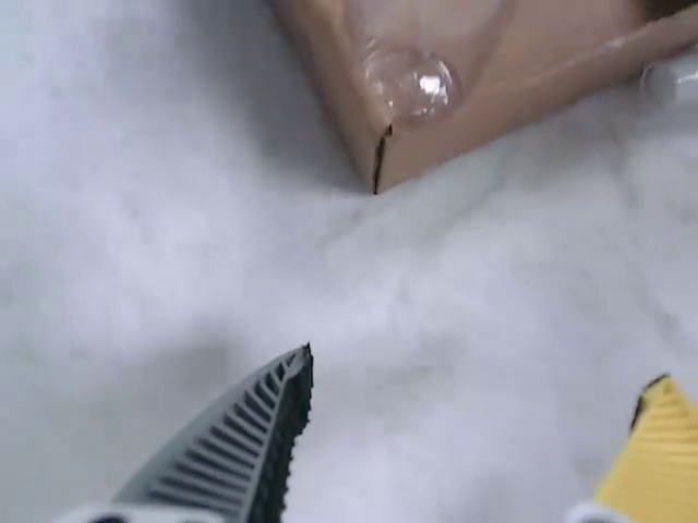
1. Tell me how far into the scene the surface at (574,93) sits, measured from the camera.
The surface at (574,93) sits about 168 mm away.
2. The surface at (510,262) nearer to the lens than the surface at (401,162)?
No
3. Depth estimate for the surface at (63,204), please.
About 171 mm.
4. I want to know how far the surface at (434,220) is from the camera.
Its depth is about 174 mm.
